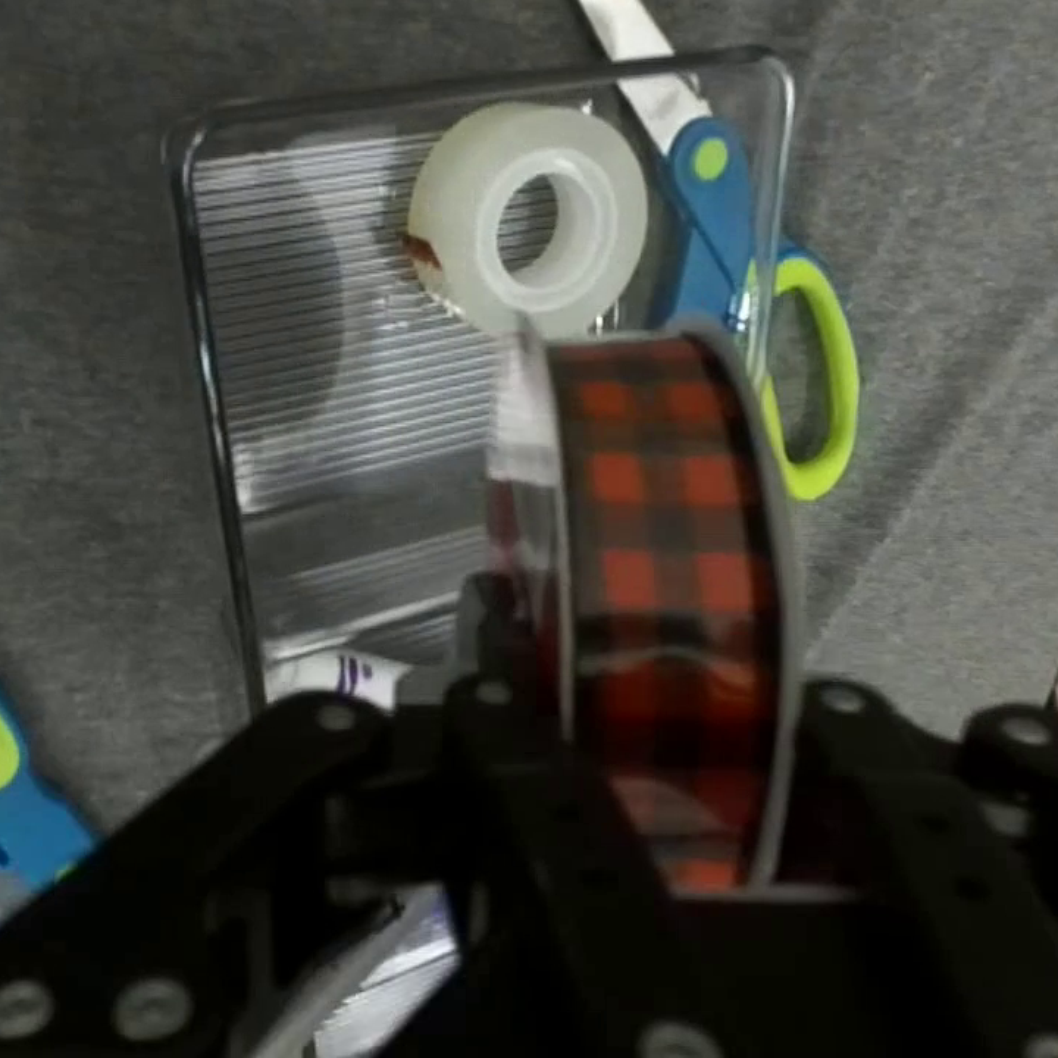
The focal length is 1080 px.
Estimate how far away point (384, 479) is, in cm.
28.6
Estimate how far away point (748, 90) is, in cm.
28.0
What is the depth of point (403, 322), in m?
0.27
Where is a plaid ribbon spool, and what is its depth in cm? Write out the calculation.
Pixel: (631, 494)
Endpoints: (531, 626), (782, 606)
Apparent size = √((782 − 531)² + (626 − 606)²) = 252 px
Real size ≈ 3.2 cm
Distance from the camera = focal length × real size / apparent size = 1080 × 3.2 / 252 = 13.7 cm
